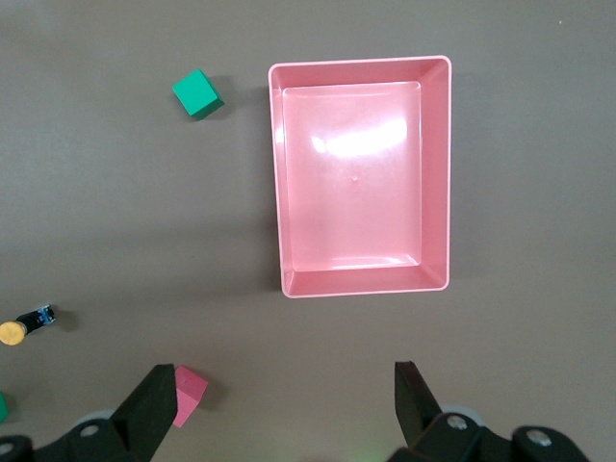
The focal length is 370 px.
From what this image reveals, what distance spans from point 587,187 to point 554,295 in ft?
0.620

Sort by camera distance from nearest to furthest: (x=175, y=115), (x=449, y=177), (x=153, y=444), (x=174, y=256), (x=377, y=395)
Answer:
(x=153, y=444)
(x=449, y=177)
(x=175, y=115)
(x=174, y=256)
(x=377, y=395)

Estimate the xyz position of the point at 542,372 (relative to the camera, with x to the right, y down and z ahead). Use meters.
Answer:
(0.419, 0.254, 0.666)

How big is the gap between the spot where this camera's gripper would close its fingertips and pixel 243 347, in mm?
528

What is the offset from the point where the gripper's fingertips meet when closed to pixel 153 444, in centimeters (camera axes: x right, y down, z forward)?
(-4.4, 1.4, -3.6)

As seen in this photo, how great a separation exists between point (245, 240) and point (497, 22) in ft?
1.709

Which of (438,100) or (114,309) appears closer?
(438,100)

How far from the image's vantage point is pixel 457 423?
103 millimetres

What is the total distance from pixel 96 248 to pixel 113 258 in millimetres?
31

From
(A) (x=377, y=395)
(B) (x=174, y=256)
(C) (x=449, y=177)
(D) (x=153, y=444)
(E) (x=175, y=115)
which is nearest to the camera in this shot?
(D) (x=153, y=444)

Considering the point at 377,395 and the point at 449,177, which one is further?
the point at 377,395

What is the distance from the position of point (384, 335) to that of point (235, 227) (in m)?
0.320

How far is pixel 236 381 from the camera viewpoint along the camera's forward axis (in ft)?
2.203

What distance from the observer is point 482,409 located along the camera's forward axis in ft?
2.229

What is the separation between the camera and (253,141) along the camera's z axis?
59.8 centimetres

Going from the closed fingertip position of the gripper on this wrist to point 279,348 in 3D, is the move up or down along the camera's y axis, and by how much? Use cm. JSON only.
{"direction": "down", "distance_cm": 14.7}

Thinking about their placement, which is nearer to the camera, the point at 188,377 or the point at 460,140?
the point at 460,140

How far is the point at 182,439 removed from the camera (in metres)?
0.693

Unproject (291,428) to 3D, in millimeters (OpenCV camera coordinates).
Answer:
(-36, 365, 688)

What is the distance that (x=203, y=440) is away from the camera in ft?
2.273

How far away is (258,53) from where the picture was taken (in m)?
0.574

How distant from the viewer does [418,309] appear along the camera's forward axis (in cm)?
64.6

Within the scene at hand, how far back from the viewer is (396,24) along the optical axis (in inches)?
22.30

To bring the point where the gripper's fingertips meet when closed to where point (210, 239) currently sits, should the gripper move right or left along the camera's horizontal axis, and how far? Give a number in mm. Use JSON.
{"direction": "left", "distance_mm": 157}

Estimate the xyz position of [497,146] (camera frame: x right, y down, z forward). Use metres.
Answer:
(0.302, -0.139, 0.598)

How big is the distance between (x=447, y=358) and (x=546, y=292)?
0.676 feet

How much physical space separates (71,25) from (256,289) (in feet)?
1.654
